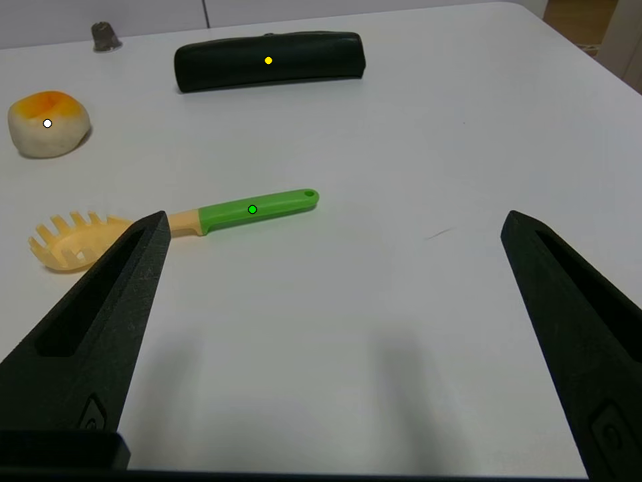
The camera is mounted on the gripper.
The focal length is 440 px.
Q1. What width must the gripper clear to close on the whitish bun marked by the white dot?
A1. About 6.6 cm.

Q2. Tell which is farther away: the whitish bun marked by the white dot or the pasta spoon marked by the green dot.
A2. The whitish bun.

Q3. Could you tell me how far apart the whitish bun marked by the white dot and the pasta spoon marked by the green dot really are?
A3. About 21.3 cm.

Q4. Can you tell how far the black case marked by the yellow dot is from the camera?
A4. About 43.3 cm.

